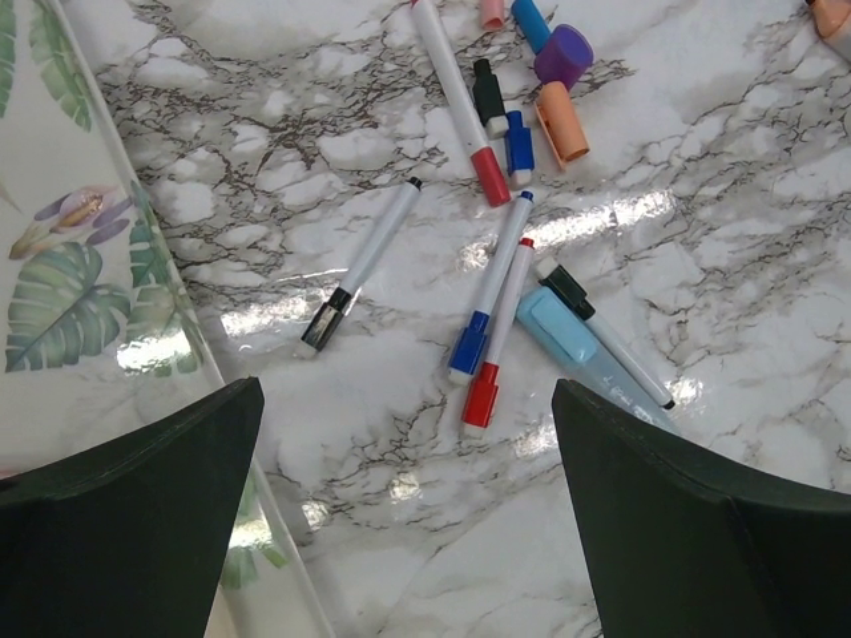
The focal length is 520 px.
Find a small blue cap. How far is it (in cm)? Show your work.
Location: (519, 144)
Edge pixels: (516, 110), (522, 184)
Apparent size = sqrt((522 - 516)^2 + (184 - 110)^2) = 74 px
Actual size ≈ 4.1 cm
Depth = focal length * actual size / apparent size = 520 * 4.1 / 74 = 28.8 cm
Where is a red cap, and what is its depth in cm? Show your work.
Location: (480, 396)
Edge pixels: (474, 426), (491, 363)
Apparent size = sqrt((491 - 474)^2 + (426 - 363)^2) = 65 px
Actual size ≈ 3.4 cm
Depth = focal length * actual size / apparent size = 520 * 3.4 / 65 = 27.2 cm
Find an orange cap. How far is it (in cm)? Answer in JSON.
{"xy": [563, 121], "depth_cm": 27.3}
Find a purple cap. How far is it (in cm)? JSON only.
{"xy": [564, 56], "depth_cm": 26.4}
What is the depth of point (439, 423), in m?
0.284
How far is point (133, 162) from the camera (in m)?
0.267
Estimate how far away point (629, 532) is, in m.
0.095
